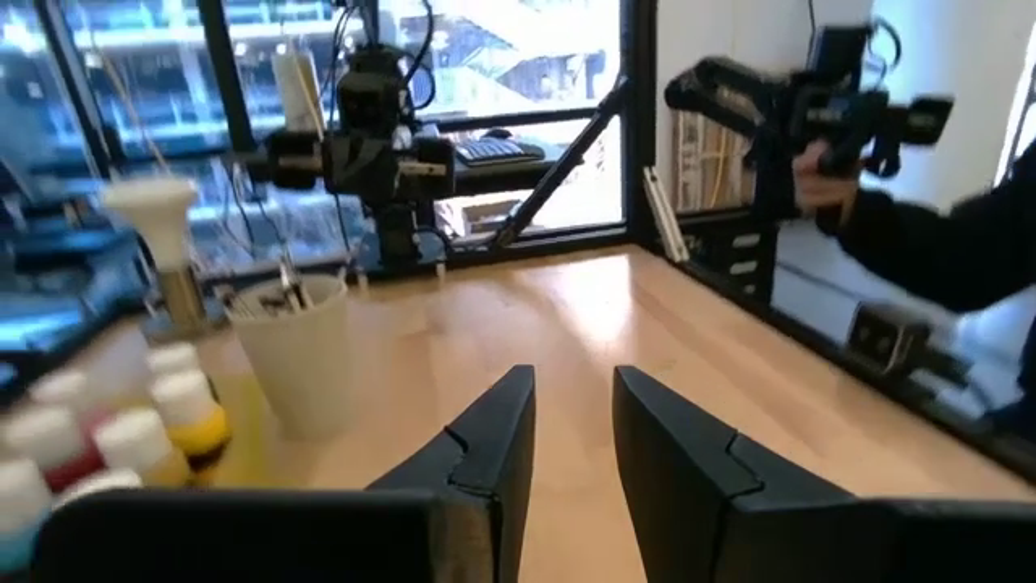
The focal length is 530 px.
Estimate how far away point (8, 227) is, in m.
1.744
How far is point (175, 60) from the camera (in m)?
3.004
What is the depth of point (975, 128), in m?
2.845
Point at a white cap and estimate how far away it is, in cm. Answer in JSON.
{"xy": [26, 478], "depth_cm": 22.6}
